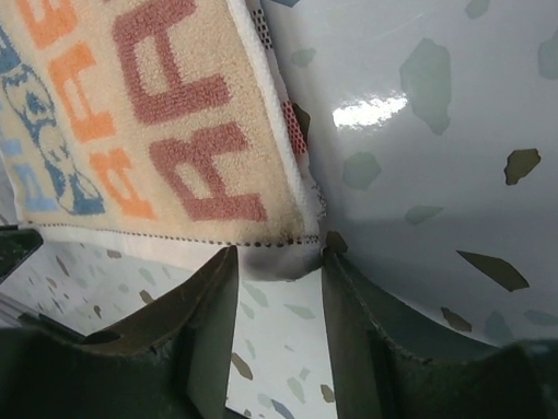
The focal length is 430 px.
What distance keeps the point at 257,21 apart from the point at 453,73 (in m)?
0.054

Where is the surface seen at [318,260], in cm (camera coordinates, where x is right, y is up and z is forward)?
(1.3, -1.7, 14.3)

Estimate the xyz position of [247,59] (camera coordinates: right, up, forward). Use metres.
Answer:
(-0.008, 0.041, 0.117)

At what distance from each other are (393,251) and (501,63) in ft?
0.204

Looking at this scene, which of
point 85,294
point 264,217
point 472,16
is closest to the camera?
point 472,16

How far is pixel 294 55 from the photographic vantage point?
0.393ft

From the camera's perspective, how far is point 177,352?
63 mm

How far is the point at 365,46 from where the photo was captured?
0.106 metres

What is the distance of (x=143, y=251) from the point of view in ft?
0.694

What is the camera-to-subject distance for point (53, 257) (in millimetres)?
363

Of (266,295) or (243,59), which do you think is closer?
(243,59)

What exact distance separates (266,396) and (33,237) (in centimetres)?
18.9

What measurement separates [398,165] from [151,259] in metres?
0.137

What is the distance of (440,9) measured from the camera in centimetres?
9.1

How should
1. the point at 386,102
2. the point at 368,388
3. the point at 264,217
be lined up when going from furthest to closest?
1. the point at 264,217
2. the point at 386,102
3. the point at 368,388

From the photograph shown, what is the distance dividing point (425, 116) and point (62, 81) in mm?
154

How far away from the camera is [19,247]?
289mm

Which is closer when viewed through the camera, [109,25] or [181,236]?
[109,25]

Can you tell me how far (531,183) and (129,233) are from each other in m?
0.177

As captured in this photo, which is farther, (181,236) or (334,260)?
(181,236)

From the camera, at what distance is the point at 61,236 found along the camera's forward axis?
280 millimetres

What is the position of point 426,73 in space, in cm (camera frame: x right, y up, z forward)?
(3.5, 3.2, 10.0)

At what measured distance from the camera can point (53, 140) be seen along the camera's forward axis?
0.726ft
